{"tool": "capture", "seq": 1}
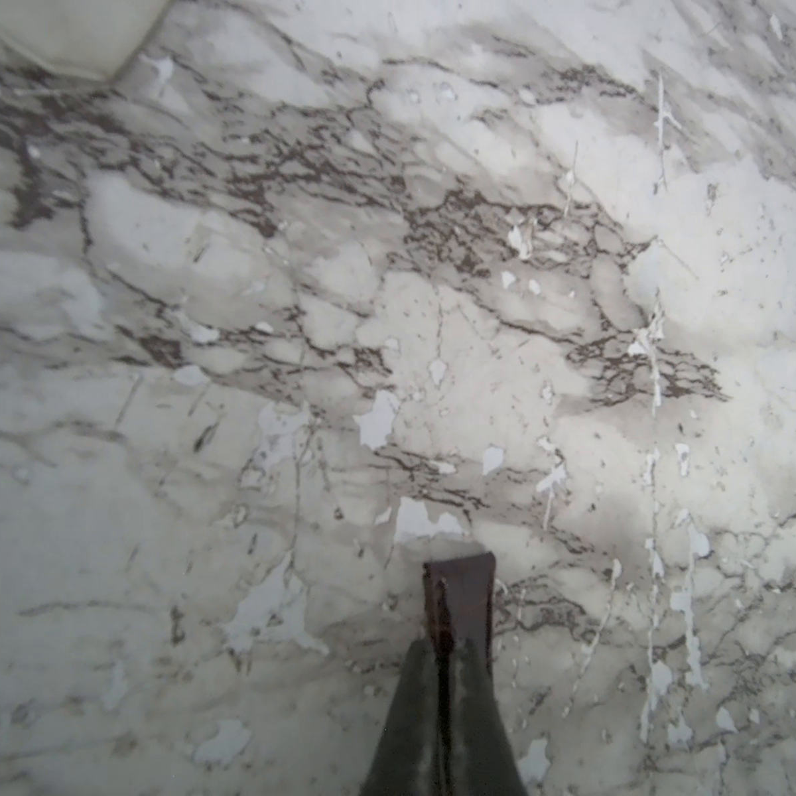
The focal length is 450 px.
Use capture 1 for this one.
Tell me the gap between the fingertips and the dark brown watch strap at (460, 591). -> Measured from the fingertips, the dark brown watch strap at (460, 591) is 1.4 cm away.
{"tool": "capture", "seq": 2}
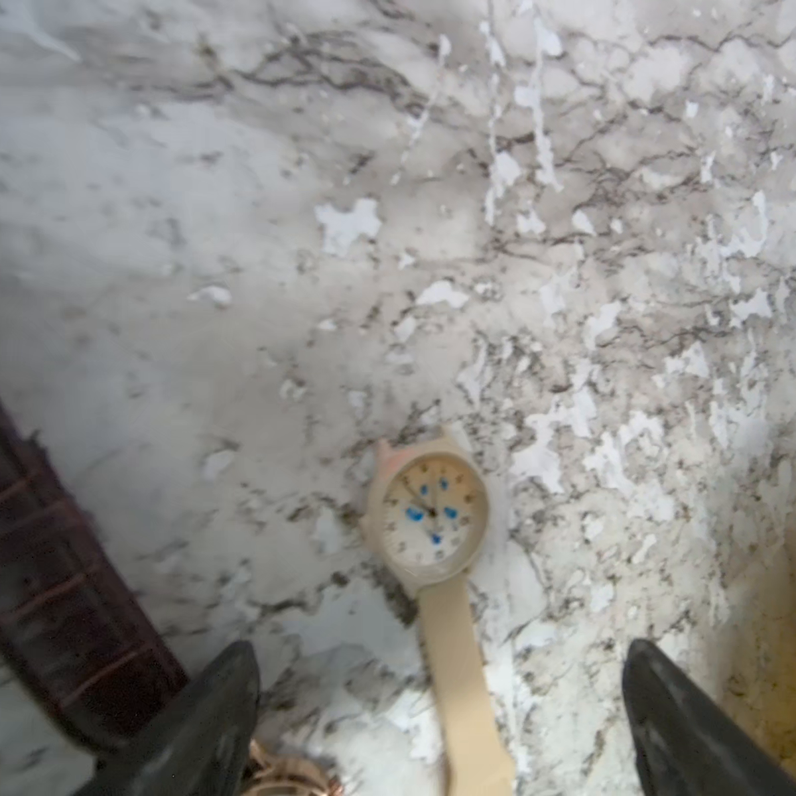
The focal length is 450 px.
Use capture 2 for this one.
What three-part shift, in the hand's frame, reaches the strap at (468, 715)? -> Relative to the jaws and in their own frame, the strap at (468, 715) is 1.0 cm to the right, 3.9 cm down and 1.2 cm forward.
